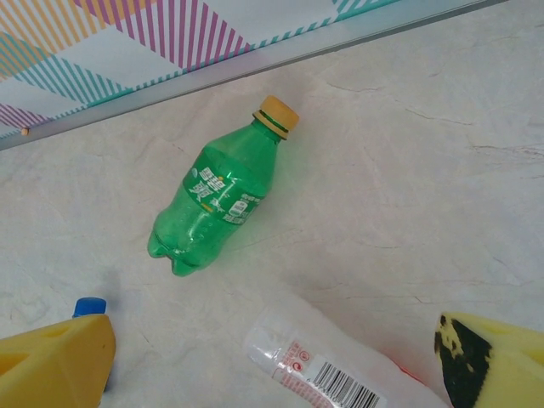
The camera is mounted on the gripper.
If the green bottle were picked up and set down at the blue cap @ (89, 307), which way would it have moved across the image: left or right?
Left.
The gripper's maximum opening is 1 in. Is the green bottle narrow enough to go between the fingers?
No.
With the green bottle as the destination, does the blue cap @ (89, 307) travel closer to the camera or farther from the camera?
Closer.
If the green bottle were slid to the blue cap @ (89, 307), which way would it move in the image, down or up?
Down.
